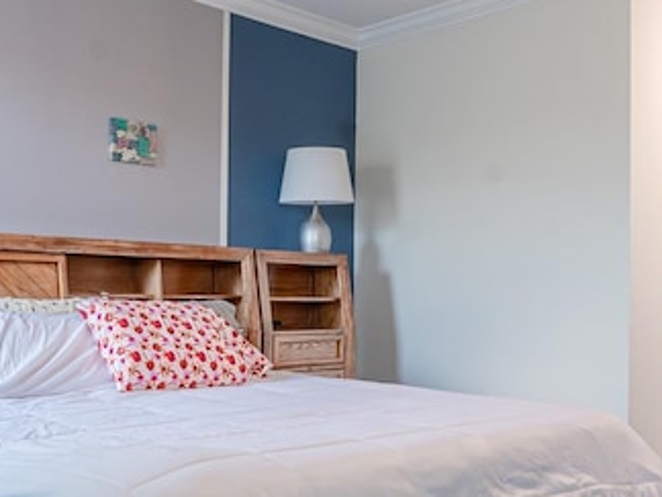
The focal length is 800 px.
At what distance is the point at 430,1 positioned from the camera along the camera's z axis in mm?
4317

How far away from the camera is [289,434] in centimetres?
183

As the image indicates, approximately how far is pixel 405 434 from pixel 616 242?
2167mm

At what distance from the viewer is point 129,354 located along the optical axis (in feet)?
9.04

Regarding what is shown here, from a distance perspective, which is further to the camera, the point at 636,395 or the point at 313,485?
the point at 636,395

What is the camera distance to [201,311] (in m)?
3.25

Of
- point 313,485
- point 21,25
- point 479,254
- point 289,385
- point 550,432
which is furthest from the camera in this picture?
point 479,254

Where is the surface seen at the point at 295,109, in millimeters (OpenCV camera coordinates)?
(-199, -767, 4520)

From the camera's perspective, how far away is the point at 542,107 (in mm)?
4002

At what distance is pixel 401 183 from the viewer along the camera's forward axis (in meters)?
4.62

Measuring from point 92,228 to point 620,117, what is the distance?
2.45 m

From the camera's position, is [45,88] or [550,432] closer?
[550,432]

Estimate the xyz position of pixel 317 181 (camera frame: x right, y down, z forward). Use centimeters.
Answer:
(-7, -34, 416)

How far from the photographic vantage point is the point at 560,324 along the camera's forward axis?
12.6ft

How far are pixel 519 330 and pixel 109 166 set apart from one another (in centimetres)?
213

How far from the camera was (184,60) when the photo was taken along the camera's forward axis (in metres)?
4.02

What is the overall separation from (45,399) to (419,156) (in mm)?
2666

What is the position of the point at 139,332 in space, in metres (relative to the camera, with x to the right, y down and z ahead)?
(-0.69, 0.30, 2.86)

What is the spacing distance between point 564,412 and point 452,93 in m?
2.46

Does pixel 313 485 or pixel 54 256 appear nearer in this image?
pixel 313 485

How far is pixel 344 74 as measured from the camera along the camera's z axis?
4.84m

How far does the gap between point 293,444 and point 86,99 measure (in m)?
2.44

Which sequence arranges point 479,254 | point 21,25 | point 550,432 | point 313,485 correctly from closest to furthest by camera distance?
point 313,485 → point 550,432 → point 21,25 → point 479,254
